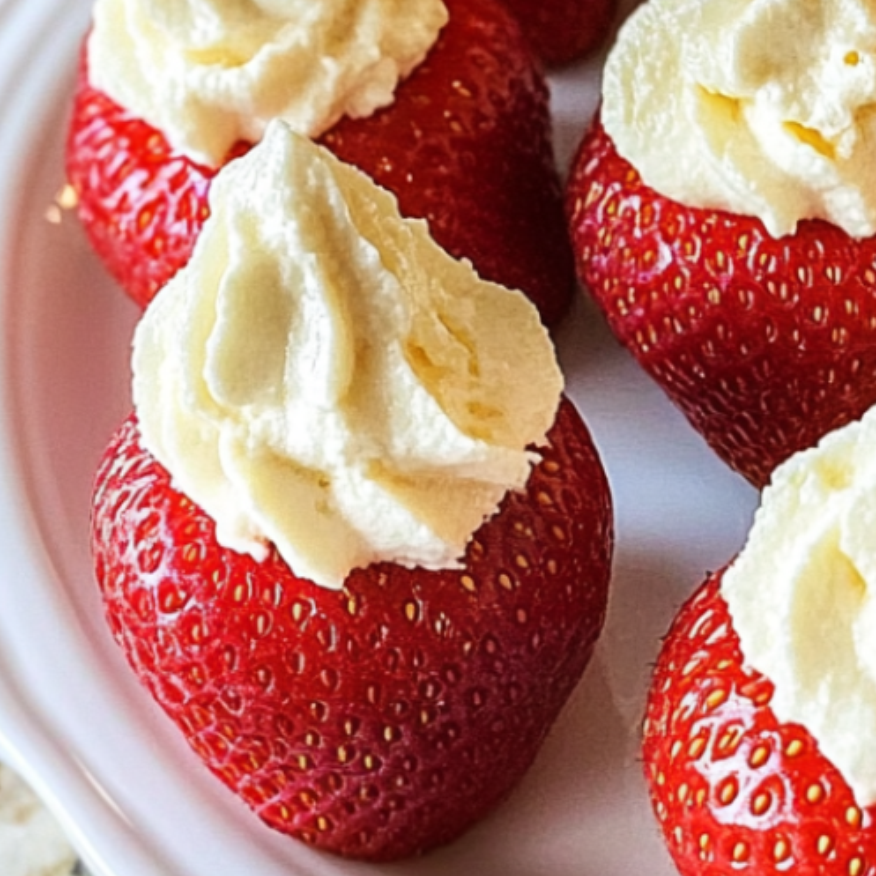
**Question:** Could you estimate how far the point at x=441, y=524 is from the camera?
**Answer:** Roughly 9.8 inches.

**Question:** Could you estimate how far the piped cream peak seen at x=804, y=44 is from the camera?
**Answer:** Roughly 10.9 inches.

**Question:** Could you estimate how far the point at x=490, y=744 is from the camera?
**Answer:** Roughly 10.4 inches.

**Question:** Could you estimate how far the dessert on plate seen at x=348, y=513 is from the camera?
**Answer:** Roughly 9.8 inches.

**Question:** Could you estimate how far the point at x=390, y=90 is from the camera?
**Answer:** Roughly 11.4 inches.

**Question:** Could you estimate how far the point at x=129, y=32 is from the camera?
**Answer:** Roughly 11.4 inches.

